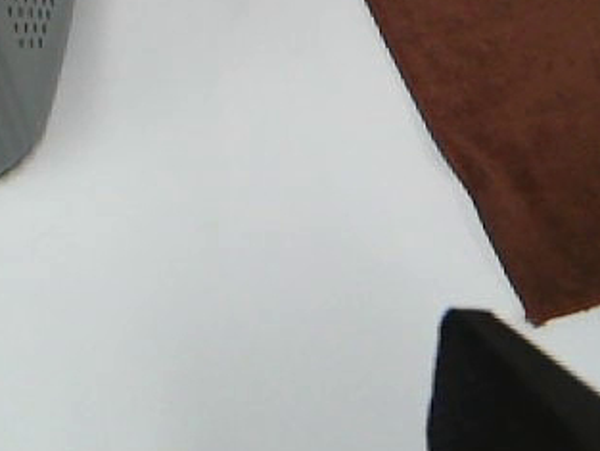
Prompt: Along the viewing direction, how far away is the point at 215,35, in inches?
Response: 19.3 in

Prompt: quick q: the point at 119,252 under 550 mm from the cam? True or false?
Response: True

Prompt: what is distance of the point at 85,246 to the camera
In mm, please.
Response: 421 mm

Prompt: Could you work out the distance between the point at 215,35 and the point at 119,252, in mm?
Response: 138 mm

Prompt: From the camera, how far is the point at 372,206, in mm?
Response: 430 mm

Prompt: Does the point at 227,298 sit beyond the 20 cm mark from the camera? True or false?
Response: True

